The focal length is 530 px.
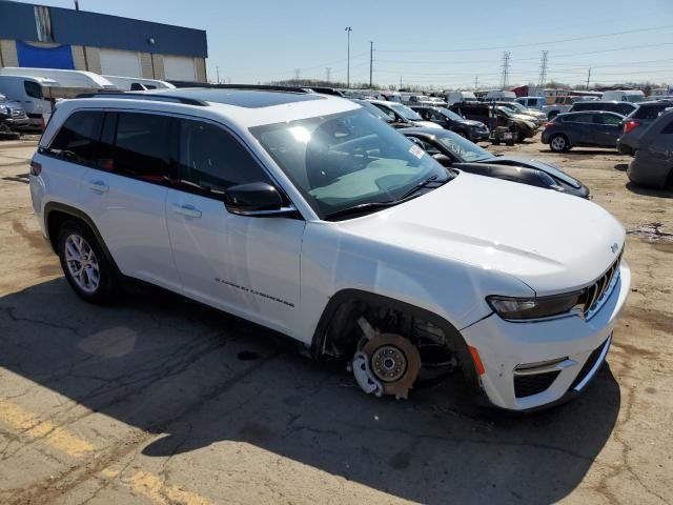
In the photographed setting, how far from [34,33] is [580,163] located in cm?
3688

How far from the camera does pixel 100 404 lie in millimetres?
3250

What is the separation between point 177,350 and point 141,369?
12.3 inches

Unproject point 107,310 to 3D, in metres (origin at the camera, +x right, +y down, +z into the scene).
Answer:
(-2.00, 0.51, 4.59)

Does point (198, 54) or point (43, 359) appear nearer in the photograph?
point (43, 359)

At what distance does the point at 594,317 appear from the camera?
111 inches

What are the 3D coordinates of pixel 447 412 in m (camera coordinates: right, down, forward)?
(0.66, 0.95, 3.12)

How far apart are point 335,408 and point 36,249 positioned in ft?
16.2

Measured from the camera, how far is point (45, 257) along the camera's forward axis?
6.11 m

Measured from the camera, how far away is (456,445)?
112 inches

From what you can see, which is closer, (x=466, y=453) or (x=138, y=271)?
(x=466, y=453)

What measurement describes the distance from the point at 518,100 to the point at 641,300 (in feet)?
135

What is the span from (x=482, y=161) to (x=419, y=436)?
5584 mm

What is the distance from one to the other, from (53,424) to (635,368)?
373 cm

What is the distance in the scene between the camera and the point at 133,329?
4238 millimetres

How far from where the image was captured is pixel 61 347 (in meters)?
3.97

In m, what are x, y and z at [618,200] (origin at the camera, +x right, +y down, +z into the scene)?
(5.20, -0.96, 9.69)

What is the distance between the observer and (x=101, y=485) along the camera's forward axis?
259cm

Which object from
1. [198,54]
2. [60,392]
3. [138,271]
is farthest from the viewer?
[198,54]

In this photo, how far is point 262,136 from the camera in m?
3.35

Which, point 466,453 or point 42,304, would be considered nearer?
point 466,453

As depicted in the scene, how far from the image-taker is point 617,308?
3.00 metres

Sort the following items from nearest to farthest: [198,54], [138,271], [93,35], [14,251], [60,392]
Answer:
1. [60,392]
2. [138,271]
3. [14,251]
4. [93,35]
5. [198,54]
